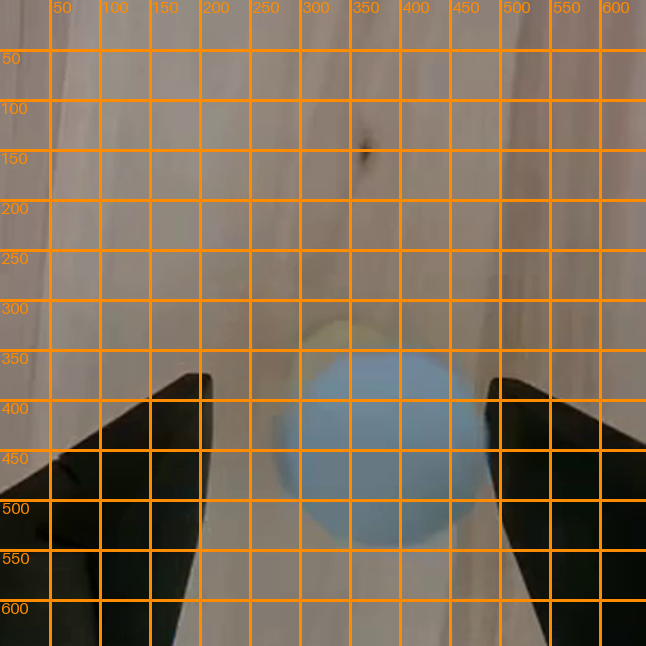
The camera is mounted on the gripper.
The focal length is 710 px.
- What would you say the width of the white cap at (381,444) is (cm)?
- Around 2.8cm, I'd say.
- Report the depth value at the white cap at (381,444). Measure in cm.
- The camera is 9.5cm from the white cap at (381,444).
